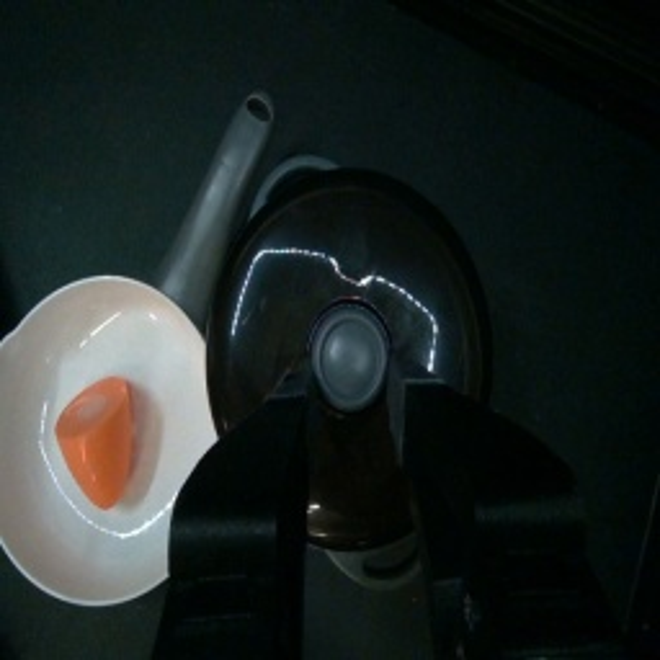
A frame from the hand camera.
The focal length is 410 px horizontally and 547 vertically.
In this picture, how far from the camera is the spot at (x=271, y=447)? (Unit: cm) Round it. 9 cm.
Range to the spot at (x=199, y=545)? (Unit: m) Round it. 0.07 m.
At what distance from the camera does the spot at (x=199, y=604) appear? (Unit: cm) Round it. 7 cm.
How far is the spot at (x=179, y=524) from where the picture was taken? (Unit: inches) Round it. 3 in.
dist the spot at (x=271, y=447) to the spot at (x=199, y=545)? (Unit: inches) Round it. 1 in.
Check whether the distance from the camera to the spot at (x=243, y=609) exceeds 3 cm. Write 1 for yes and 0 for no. 1
